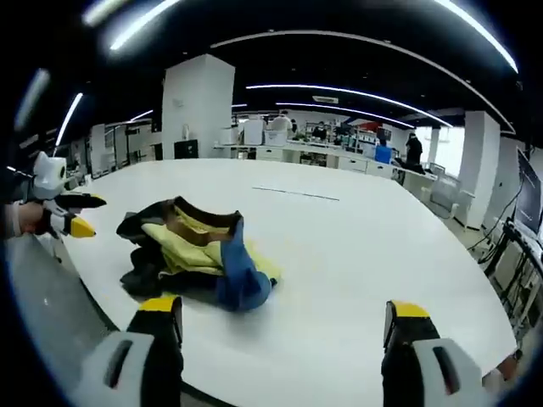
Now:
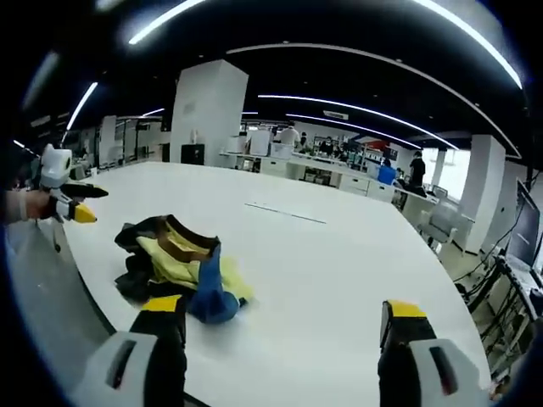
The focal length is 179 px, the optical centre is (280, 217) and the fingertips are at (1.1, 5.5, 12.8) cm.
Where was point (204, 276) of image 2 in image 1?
[228, 256]
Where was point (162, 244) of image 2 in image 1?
[173, 229]
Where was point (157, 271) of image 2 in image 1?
[169, 261]
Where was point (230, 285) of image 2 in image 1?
[258, 264]
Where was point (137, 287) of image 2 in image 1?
[145, 283]
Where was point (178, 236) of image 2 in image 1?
[190, 219]
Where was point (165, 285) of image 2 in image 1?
[180, 275]
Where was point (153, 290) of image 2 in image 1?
[165, 283]
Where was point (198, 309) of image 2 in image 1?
[227, 295]
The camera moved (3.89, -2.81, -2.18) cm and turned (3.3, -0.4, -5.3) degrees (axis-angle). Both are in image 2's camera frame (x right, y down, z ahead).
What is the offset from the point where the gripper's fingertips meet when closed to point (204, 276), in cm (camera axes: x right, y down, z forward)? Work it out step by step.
Match in image 1: (228, 256)
Lens distortion: too large to triangulate
Depth by eye ≈ 19.5 cm
Right of the camera ≈ -9.2 cm
Down from the camera ≈ 7.2 cm
From the fingertips = (right, down, depth) - fingertips = (-9.2, 7.2, 19.5) - (1.1, 5.5, 12.8) = (-10.3, 1.7, 6.7) cm
If I closed now, would that point be between the fingertips? no
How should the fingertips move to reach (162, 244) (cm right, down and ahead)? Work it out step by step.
Match in image 1: (173, 229)
Lens distortion: too large to triangulate
Depth by eye ≈ 24.1 cm
Right of the camera ≈ -19.1 cm
Down from the camera ≈ 4.4 cm
From the fingertips = (right, down, depth) - fingertips = (-19.1, 4.4, 24.1) - (1.1, 5.5, 12.8) = (-20.2, -1.1, 11.3) cm
If I closed now, would that point be between the fingertips? no
